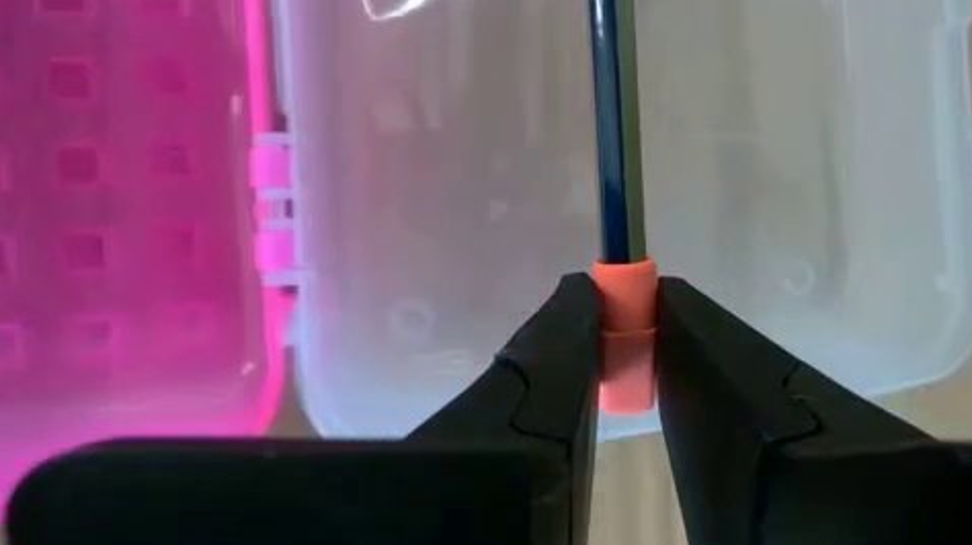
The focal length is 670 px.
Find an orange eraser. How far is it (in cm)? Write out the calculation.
Pixel: (624, 279)
Endpoints: (624, 265), (624, 412)
Size in pixels = 412 - 265 = 147 px
Actual size ≈ 2.2 cm
Depth = focal length × actual size / size in pixels = 670 × 2.2 / 147 = 10.0 cm
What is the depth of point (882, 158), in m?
0.172
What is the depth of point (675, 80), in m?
0.158
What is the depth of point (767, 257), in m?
0.164
